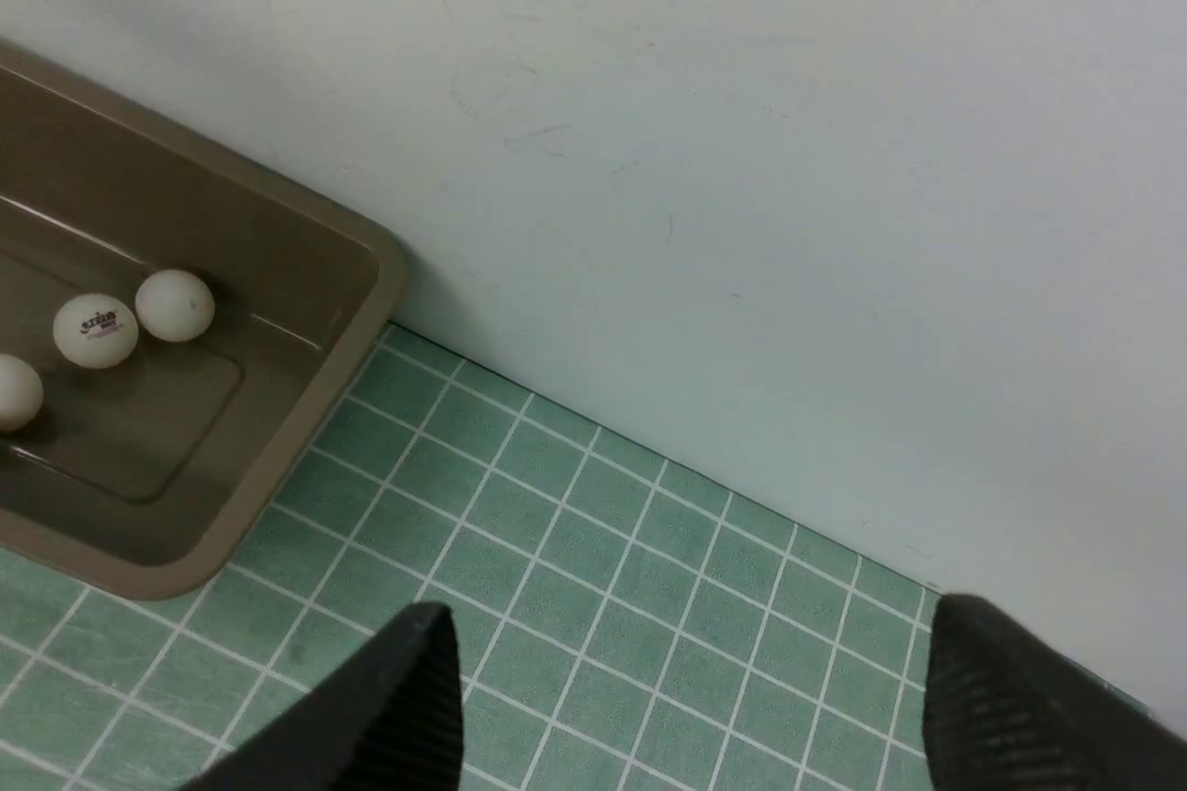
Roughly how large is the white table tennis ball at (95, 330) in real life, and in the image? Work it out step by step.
Real size: about 3.9 cm
Endpoints: (95, 293), (95, 368)
Size in the image = 368 - 293 = 75 px
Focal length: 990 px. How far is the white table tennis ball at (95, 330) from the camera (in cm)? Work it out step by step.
Distance from the camera = focal length * real size / size in the image = 990 * 3.9 / 75 = 51.5 cm
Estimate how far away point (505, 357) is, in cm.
61.9
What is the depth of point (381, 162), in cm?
51.3
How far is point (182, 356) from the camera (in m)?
0.564
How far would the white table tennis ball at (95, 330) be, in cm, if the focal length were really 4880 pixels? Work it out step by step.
Distance from the camera = focal length * real size / size in the image = 4880 * 3.9 / 75 = 253.8 cm
